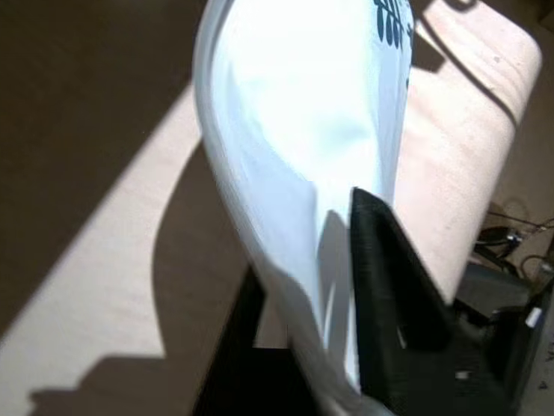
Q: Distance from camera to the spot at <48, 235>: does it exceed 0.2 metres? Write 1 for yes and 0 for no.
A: 1
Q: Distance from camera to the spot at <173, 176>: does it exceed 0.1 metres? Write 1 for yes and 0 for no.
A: 1
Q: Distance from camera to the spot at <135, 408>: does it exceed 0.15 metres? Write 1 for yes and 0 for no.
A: 1
